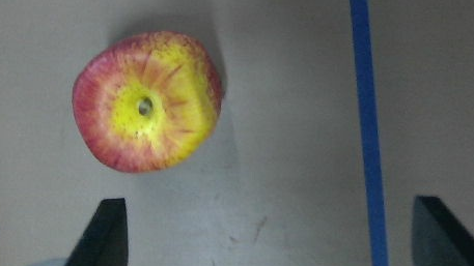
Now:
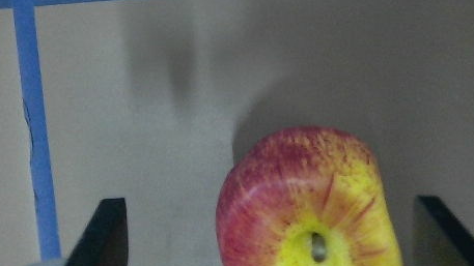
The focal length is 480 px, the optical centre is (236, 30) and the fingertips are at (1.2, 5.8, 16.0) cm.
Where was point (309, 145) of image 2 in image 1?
[145, 36]
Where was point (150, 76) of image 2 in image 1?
[41, 0]
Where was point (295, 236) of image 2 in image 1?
[127, 97]
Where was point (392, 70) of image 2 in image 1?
out of view
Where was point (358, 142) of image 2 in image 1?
[187, 37]
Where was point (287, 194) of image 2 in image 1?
[117, 64]
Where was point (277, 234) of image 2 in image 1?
[111, 94]
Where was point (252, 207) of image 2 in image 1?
[92, 75]
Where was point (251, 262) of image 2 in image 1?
[93, 116]
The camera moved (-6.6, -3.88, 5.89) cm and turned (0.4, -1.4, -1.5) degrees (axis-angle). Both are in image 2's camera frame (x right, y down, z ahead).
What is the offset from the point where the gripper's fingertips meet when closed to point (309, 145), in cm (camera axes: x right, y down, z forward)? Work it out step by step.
Match in image 1: (145, 36)
Lens distortion: small
Corrected for the turn = (145, 36) rotated by (-0.4, 1.4, 1.5) degrees = (157, 37)
Parallax in x = 157 − 309 = -152 px
Pixels from centre = 157 − 236 = -79 px
Depth = (focal length × move right − pixels from centre × move ahead) ÷ parallax = (480 × (-6.6) − (-79) × 5.89) ÷ (-152) = (-3168 − (-465.31)) ÷ (-152) = -2702.69 ÷ (-152) = 17.8 cm
Right of the camera = (x − centre x) × depth ÷ focal length = (309 − 236) × 17.8 ÷ 480 = 2.7 cm
Down from the camera = (y − centre y) × depth ÷ focal length = (145 − 30) × 17.8 ÷ 480 = 4.3 cm
From the fingertips = (right, down, depth) − fingertips = (2.7, 4.3, 17.8) − (1.2, 5.8, 16.0) = (1.5, -1.5, 1.8) cm
Would closing now pinch that exact spot? no
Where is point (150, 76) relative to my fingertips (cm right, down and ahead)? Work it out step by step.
Match in image 1: (41, 0)
Lens distortion: small
Corrected for the turn = (41, 0) rotated by (-0.4, 1.4, 1.5) degrees = (55, -1)
Parallax in x = 55 − 150 = -95 px
Pixels from centre = 55 − 236 = -181 px
Depth = (focal length × move right − pixels from centre × move ahead) ÷ parallax = (480 × (-6.6) − (-181) × 5.89) ÷ (-95) = (-3168 − (-1066.09)) ÷ (-95) = -2101.91 ÷ (-95) = 22.1 cm
Right of the camera = (x − centre x) × depth ÷ focal length = (150 − 236) × 22.1 ÷ 480 = -4.0 cm
Down from the camera = (y − centre y) × depth ÷ focal length = (76 − 30) × 22.1 ÷ 480 = 2.1 cm
From the fingertips = (right, down, depth) − fingertips = (-4.0, 2.1, 22.1) − (1.2, 5.8, 16.0) = (-5.2, -3.7, 6.1) cm
Would closing now pinch that exact spot? no
